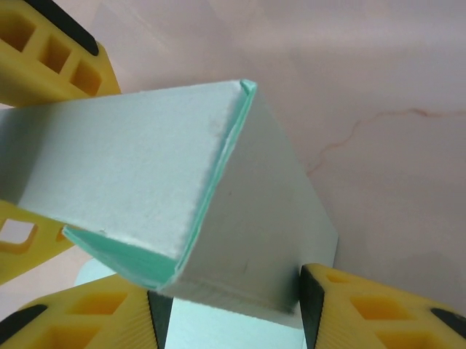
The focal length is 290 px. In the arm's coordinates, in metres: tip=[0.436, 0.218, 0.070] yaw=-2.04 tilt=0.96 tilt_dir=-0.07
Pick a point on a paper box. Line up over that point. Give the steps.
Paper box: at (185, 188)
Going straight down, the gripper lands at: (235, 276)
Offset right in the picture ≈ 0.016 m (measured parallel to the ground, though from here the point appears left of the landing spot)
Offset up in the picture ≈ 0.014 m
Picture right, in the arm's axes = (cos(yaw), sin(yaw)) = (cos(-2.04), sin(-2.04)) = (-0.452, -0.892)
Picture up, in the arm's axes = (-sin(yaw), cos(yaw)) = (0.892, -0.452)
Move = offset right * picture right + offset up * picture up = 0.016 * (-0.452, -0.892) + 0.014 * (0.892, -0.452) = (0.005, -0.021) m
New position = tip + move = (0.436, 0.218) + (0.005, -0.021) = (0.441, 0.197) m
Distance to move = sqrt(0.005^2 + (-0.021)^2) = 0.022 m
Already lined up (within 0.02 m)? 0.022 >= 0.02, so no
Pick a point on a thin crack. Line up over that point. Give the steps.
Thin crack: at (418, 112)
Going straight down, the gripper lands at: (235, 276)
Offset right in the picture ≈ 0.068 m
Offset up in the picture ≈ 0.073 m
Picture right, in the arm's axes = (cos(yaw), sin(yaw)) = (cos(-2.04), sin(-2.04)) = (-0.452, -0.892)
Picture up, in the arm's axes = (-sin(yaw), cos(yaw)) = (0.892, -0.452)
Move = offset right * picture right + offset up * picture up = 0.068 * (-0.452, -0.892) + 0.073 * (0.892, -0.452) = (0.034, -0.094) m
New position = tip + move = (0.436, 0.218) + (0.034, -0.094) = (0.470, 0.124) m
Distance to move = sqrt(0.034^2 + (-0.094)^2) = 0.100 m
Already lined up (within 0.02 m)? 0.100 >= 0.02, so no
